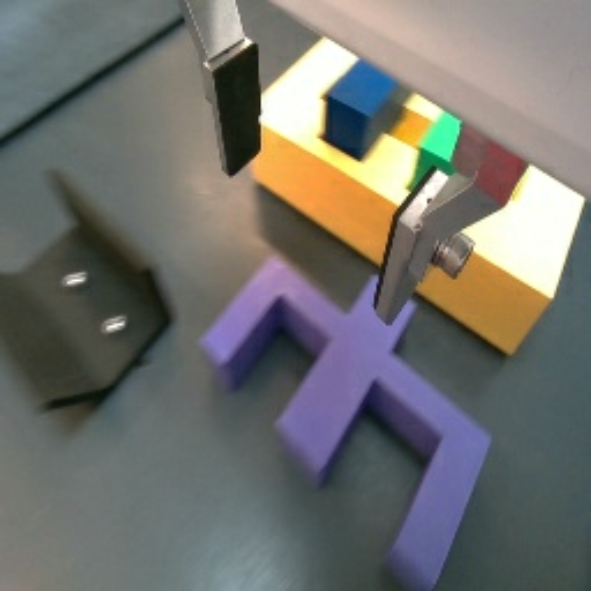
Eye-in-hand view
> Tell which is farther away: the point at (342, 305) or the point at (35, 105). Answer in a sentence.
My answer is the point at (35, 105).
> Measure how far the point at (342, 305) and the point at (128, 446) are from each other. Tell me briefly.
Straight line: 16.1 centimetres.
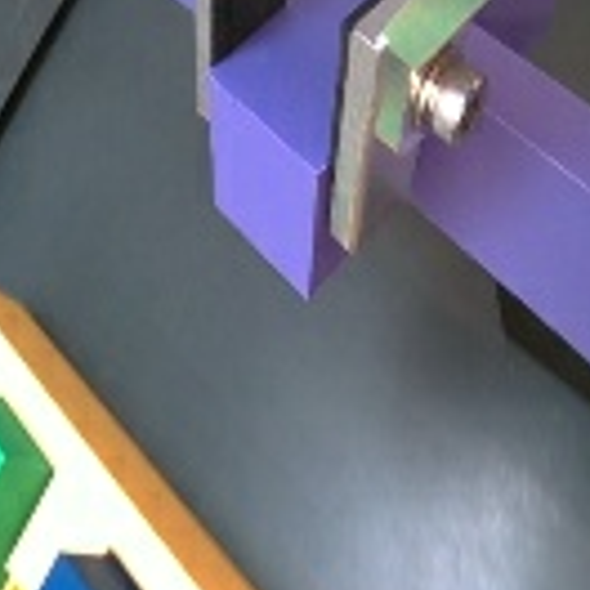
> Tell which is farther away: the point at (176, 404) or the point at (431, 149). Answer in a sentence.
My answer is the point at (176, 404).
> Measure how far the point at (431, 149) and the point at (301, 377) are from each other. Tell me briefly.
Straight line: 14.8 centimetres.
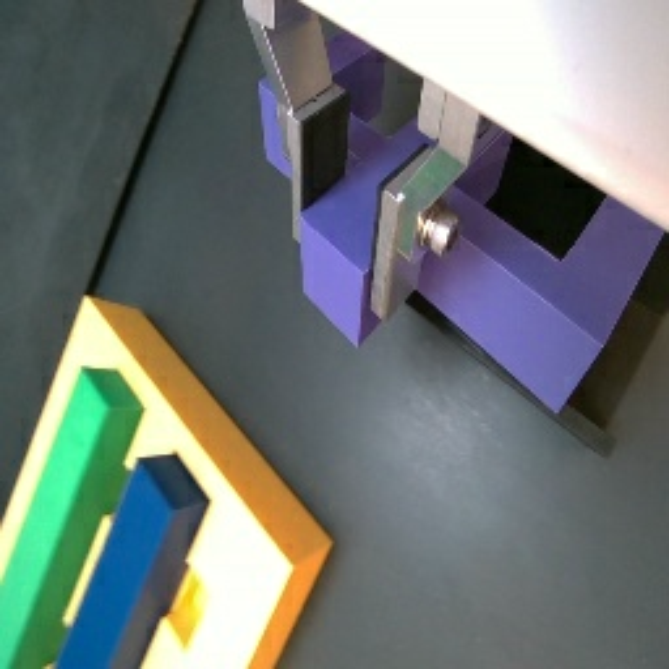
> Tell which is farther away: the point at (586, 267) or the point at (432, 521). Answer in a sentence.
My answer is the point at (432, 521).
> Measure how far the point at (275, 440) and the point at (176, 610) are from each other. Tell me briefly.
Straight line: 10.3 centimetres.
